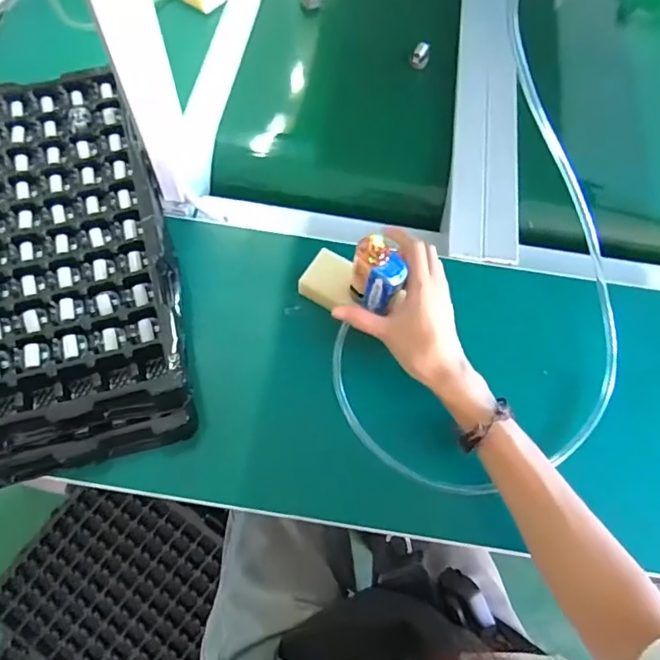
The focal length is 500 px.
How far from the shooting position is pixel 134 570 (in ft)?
3.134

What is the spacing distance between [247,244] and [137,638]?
81.3 centimetres

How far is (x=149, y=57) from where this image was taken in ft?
1.438

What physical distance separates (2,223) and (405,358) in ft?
1.373

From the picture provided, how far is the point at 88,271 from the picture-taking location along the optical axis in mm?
477

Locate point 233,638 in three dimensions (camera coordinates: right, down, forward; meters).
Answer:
(-0.101, 0.323, 0.524)

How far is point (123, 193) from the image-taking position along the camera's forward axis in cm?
51.2

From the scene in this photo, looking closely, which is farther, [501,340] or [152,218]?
[501,340]

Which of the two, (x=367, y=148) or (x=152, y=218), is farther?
(x=367, y=148)

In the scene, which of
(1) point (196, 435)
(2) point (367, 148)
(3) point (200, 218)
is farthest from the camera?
(2) point (367, 148)

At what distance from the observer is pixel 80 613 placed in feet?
3.047

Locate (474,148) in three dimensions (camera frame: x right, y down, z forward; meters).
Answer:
(0.184, -0.231, 0.635)

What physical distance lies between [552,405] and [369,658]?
293 millimetres

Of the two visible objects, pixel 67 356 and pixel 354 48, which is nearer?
pixel 67 356

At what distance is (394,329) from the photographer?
444 mm

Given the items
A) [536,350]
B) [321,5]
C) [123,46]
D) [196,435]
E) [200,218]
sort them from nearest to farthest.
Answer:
[123,46], [196,435], [536,350], [200,218], [321,5]

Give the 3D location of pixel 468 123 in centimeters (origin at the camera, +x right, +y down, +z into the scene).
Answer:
(18.0, -27.0, 65.3)

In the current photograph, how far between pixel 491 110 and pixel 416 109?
9.9 centimetres

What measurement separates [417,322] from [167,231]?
0.299 meters

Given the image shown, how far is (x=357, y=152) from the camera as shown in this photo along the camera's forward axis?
0.686m

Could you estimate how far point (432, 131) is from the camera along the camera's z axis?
0.670 meters

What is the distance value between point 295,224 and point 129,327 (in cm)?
24.9

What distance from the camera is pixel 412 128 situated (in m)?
0.681
